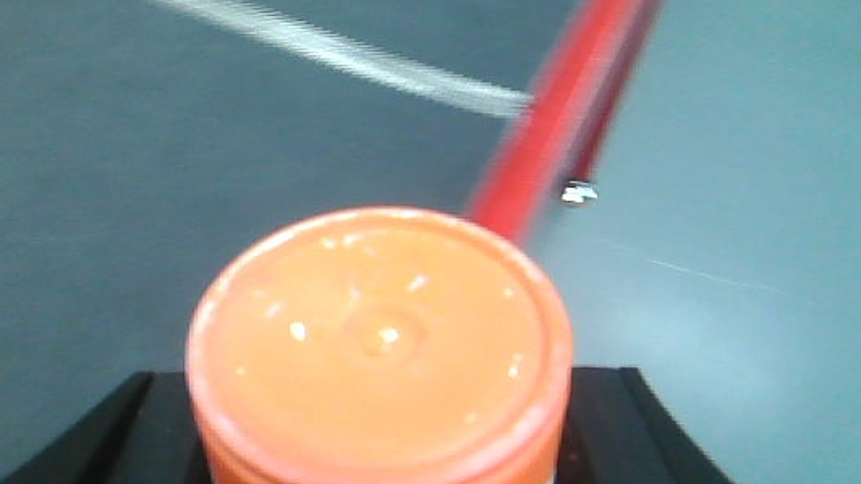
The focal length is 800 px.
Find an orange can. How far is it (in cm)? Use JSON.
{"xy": [381, 343], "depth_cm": 9.5}
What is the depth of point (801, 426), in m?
1.48
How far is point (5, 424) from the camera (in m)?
0.41
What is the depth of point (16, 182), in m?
0.53
